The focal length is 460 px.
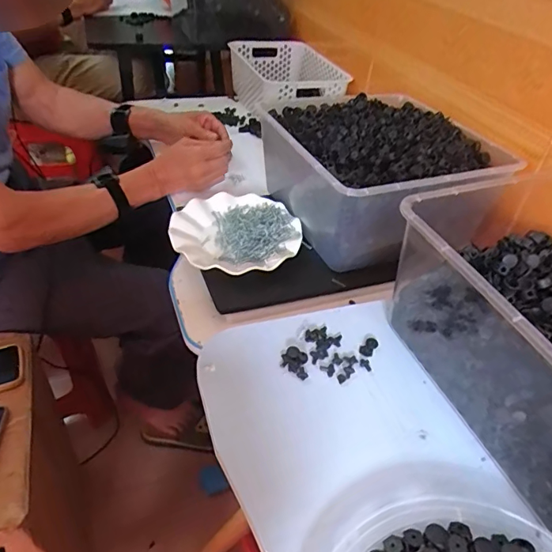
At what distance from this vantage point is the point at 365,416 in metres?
0.416

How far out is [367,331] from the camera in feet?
1.579

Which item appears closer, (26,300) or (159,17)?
(26,300)

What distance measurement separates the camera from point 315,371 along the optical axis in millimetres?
442

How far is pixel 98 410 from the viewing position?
108.6 cm

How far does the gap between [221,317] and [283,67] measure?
88.3 centimetres

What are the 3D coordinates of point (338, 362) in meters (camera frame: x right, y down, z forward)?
(0.060, 0.084, 0.451)

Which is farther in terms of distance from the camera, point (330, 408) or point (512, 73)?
point (512, 73)

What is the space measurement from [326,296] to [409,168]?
0.654 ft

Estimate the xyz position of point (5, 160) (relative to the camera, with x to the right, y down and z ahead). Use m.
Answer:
(-0.480, -0.205, 0.823)

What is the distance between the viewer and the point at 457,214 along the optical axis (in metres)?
0.632

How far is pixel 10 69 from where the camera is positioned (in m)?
0.783

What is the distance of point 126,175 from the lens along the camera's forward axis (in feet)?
2.443

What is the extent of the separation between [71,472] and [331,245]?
33.07 inches

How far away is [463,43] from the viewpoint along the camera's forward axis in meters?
0.714

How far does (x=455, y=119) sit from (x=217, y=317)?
505 millimetres

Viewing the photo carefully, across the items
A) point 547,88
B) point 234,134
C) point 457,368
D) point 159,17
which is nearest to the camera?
point 457,368

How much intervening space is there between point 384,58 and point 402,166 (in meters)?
0.417

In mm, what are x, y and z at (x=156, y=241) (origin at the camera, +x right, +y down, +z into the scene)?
(-312, -89, 1209)

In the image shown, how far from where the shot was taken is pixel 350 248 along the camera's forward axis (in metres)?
0.600

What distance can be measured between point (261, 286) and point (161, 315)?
298 mm

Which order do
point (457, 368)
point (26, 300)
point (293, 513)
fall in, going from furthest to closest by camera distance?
point (26, 300) → point (457, 368) → point (293, 513)

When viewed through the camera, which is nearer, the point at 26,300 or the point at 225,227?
the point at 225,227
